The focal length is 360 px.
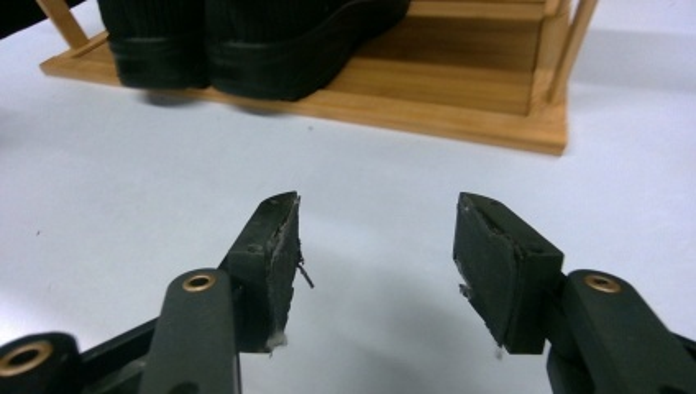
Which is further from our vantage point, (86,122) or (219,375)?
(86,122)

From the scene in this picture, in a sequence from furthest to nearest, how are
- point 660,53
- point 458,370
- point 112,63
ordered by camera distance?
point 112,63 > point 660,53 > point 458,370

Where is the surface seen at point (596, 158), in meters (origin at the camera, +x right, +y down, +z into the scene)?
(0.135, -0.021, 0.192)

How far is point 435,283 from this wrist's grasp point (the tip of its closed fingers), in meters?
0.059

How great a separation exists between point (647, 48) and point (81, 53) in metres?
0.506

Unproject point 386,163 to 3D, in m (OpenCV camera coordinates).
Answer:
(0.023, -0.019, 0.208)

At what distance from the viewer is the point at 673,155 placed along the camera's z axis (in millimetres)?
187

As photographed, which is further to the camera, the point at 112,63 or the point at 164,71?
the point at 112,63

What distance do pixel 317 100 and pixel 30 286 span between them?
7.52 inches

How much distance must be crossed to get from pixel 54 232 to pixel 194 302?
0.657 feet

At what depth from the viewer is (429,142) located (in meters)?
0.217

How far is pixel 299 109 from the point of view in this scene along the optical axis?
0.251m

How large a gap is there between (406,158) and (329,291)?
0.304ft

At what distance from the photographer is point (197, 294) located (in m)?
0.063

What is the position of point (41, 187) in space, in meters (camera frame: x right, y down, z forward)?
(-0.200, -0.006, 0.231)

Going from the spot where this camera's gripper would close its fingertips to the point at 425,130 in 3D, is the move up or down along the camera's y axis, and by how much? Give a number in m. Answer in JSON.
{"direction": "up", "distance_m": 0.047}

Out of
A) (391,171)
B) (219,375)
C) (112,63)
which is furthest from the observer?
(112,63)

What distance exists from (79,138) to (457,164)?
27.3 cm

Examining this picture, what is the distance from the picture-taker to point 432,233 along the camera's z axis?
17.1cm

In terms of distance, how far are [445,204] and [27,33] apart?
563mm

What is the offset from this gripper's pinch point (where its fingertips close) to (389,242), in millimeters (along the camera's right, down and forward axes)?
(11, 15, 58)

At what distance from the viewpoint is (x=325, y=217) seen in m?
0.186

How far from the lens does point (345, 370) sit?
13.4 cm

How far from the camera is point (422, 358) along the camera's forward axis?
0.438ft

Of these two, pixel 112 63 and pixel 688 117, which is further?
pixel 112 63

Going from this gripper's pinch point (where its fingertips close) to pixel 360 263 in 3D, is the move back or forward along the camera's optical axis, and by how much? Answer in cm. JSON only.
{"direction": "forward", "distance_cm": 5.2}

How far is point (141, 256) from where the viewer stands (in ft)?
0.600
